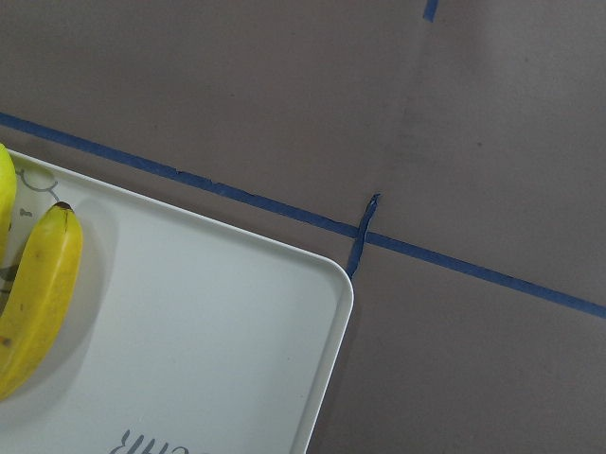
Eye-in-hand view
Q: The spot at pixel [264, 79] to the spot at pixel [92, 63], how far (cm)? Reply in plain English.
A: My estimate is 14.7 cm.
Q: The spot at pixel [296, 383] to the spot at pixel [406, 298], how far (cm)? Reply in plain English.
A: My estimate is 11.7 cm.
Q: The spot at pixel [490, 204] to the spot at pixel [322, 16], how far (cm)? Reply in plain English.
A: My estimate is 22.4 cm.
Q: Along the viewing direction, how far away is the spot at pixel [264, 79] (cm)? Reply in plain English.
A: Depth: 38.5 cm.
